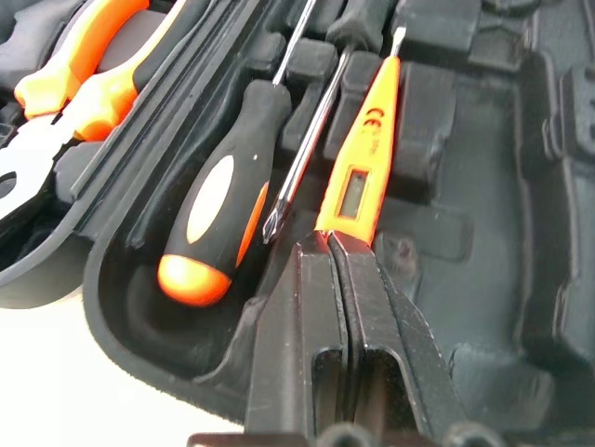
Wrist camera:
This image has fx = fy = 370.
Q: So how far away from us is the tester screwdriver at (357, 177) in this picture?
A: roughly 114 mm
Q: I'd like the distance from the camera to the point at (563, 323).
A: roughly 95 mm
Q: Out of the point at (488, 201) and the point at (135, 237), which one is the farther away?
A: the point at (488, 201)
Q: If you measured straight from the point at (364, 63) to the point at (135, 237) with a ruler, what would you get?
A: roughly 103 mm
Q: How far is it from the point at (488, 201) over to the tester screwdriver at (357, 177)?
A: roughly 52 mm
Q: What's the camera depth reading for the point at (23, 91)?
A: roughly 131 mm
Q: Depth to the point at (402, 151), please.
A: roughly 123 mm
